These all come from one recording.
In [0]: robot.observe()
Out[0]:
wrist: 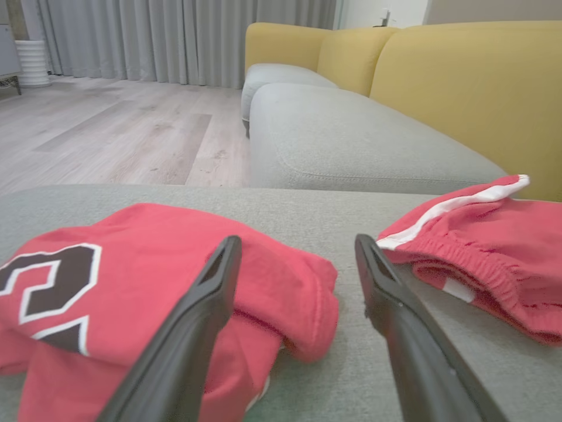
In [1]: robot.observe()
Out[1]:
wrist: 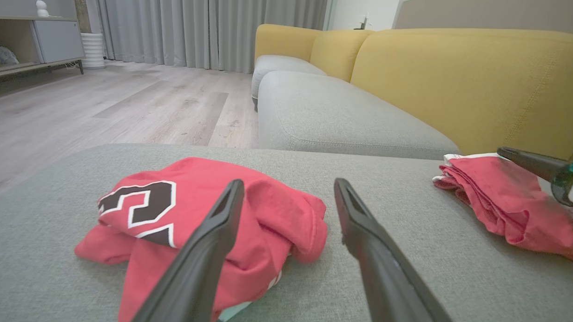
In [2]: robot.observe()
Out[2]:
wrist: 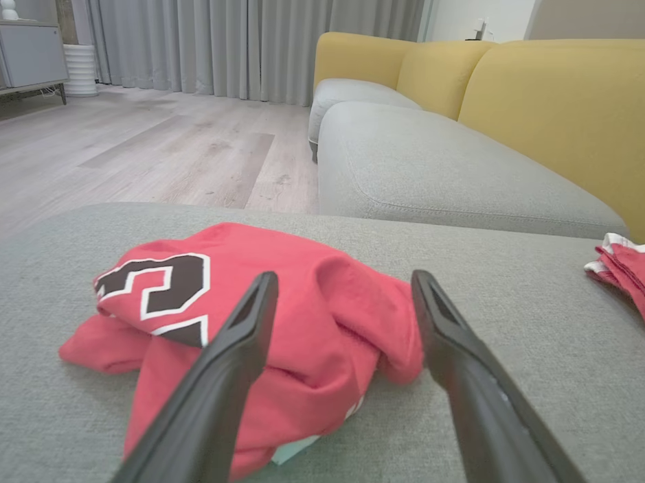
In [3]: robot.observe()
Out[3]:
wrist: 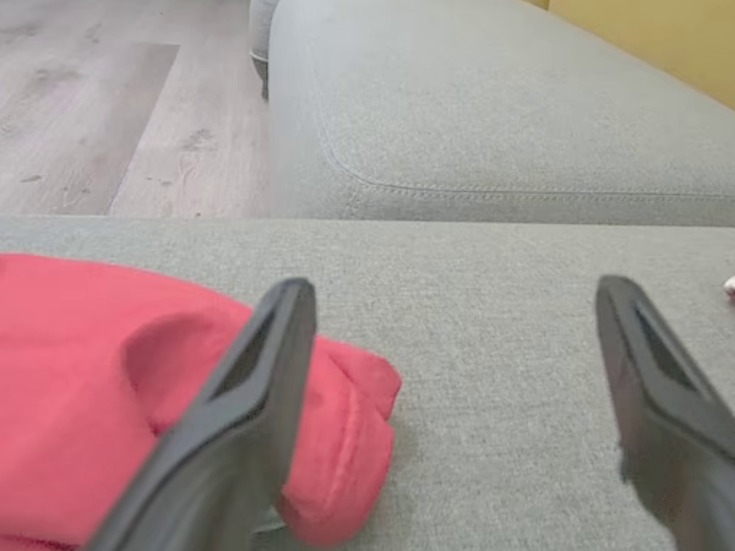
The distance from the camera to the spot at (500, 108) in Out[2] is 1.16 m.
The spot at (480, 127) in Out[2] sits 1.29 m from the camera.
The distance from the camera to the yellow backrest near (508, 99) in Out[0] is 0.68 m.
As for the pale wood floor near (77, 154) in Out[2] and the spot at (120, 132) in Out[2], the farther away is the spot at (120, 132) in Out[2].
